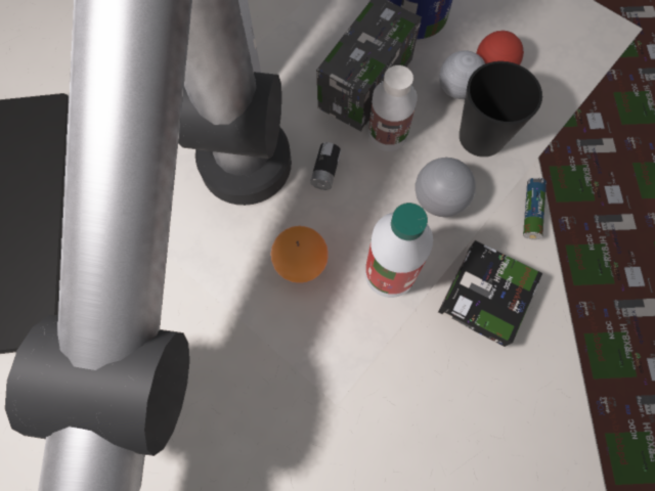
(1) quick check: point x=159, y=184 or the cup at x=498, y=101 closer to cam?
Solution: Point x=159, y=184
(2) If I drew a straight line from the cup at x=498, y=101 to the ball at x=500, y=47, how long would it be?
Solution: 6.6 cm
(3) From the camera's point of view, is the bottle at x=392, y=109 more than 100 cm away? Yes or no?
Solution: No
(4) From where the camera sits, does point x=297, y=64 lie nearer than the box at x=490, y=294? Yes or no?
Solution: No
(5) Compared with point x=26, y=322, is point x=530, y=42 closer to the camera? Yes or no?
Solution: No
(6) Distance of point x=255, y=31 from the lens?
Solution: 71.0 cm
